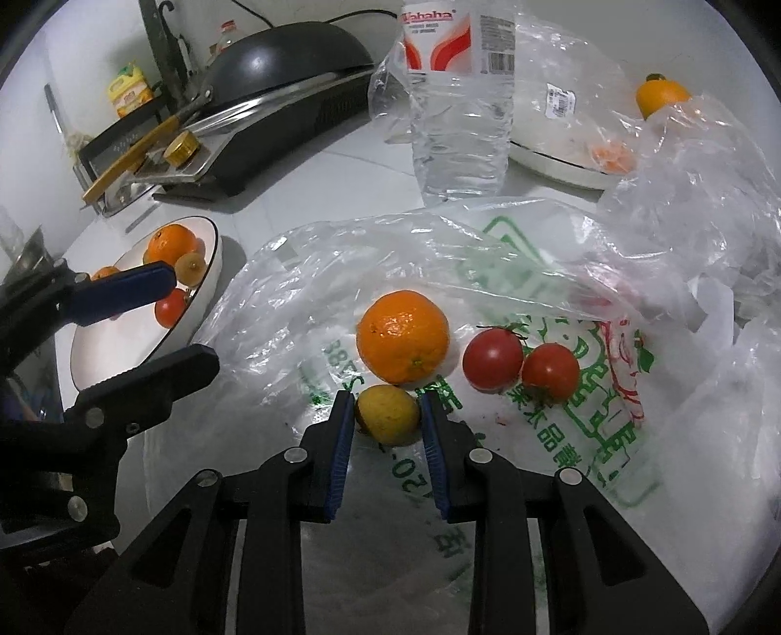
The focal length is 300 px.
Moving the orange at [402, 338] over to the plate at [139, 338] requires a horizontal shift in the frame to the left.
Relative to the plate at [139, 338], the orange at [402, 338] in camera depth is closer.
